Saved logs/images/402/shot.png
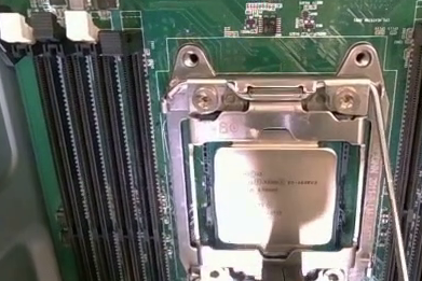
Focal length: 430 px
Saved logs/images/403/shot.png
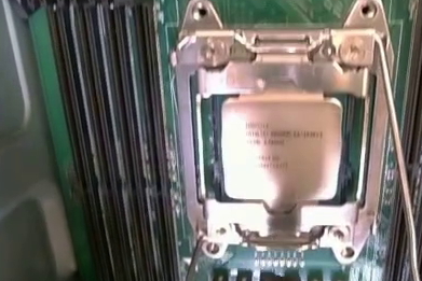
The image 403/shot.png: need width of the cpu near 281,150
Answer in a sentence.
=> A grasp on the cpu near 281,150 requires a jaw opening of about 4.3 cm.
